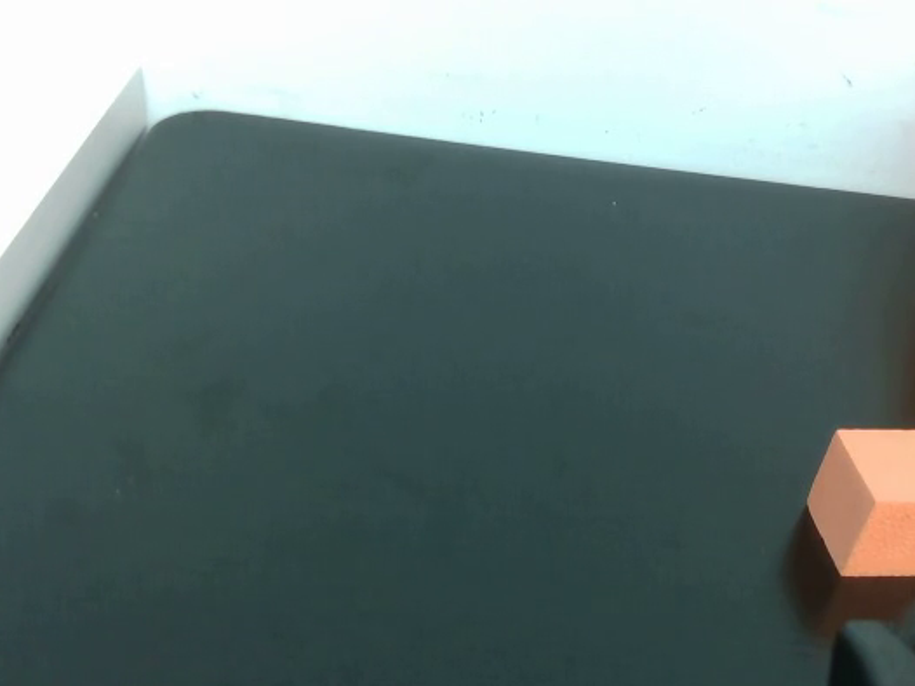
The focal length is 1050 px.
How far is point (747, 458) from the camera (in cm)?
42.9
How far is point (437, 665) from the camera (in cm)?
33.4
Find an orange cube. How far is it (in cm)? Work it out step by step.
Pixel: (888, 495)
Edge pixels: (891, 430), (891, 575)
Size in the image = 575 - 430 = 145 px
Actual size ~ 5.3 cm
Depth = focal length * actual size / size in the image = 1050 * 5.3 / 145 = 38.4 cm
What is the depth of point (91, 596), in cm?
34.1
